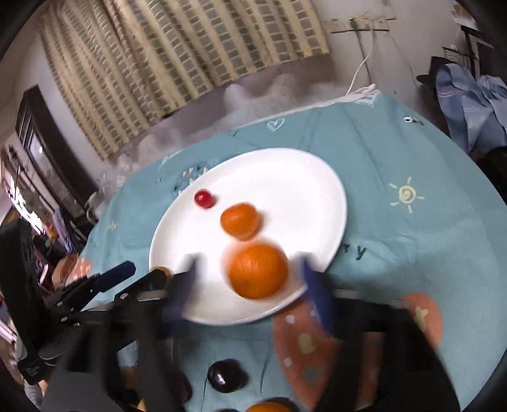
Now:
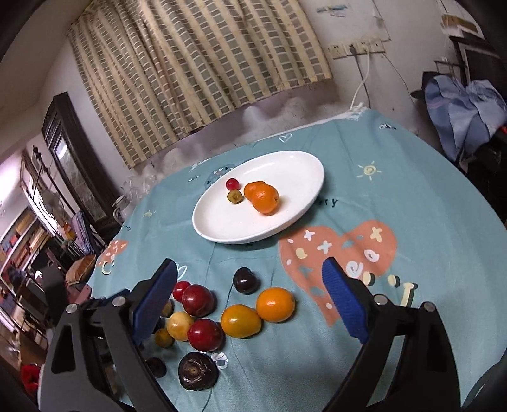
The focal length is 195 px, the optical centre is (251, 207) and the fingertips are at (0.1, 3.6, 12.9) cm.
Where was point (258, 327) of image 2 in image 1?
out of view
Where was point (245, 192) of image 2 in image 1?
[223, 222]
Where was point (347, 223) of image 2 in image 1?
[382, 293]
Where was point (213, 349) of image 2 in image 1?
out of view
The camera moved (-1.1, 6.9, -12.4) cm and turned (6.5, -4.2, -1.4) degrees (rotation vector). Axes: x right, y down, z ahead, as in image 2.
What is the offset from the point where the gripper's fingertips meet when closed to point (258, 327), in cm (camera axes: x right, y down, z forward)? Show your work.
Match in image 1: out of view, so can't triangulate
Estimated depth ≈ 17.0 cm
Right of the camera ≈ 0.7 cm
Down from the camera ≈ 12.1 cm
From the fingertips = (right, down, depth) - fingertips = (0.7, 12.1, 17.0) - (0.1, 3.6, 12.9) = (0.6, 8.5, 4.1) cm
If I closed now, would that point be between the fingertips? no
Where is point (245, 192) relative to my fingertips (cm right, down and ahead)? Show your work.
Match in image 1: (223, 222)
Lens distortion: small
With the camera's turn undone = (223, 222) rotated by (-6.5, 4.2, 1.4) degrees = (237, 244)
Parallax in y = 244 - 192 = 52 px
Pixels from centre = 244 - 207 = 37 px
Depth = (focal length · move down - pixels from centre · move ahead) / parallax = (195 · 6.9 - 37 · (-12.4)) / 52 = (1345.5 - (-458.8)) / 52 = 1804.3 / 52 = 34.7 cm
Right of the camera = (x - centre x) · depth / focal length = (245 - 251) · 34.7 / 195 = -1.1 cm
Down from the camera = (y - centre y) · depth / focal length = (192 - 207) · 34.7 / 195 = -2.7 cm
From the fingertips = (right, down, depth) - fingertips = (-1.1, -2.7, 34.7) - (0.1, 3.6, 12.9) = (-1.2, -6.3, 21.8) cm
If I closed now, would that point be between the fingertips? no
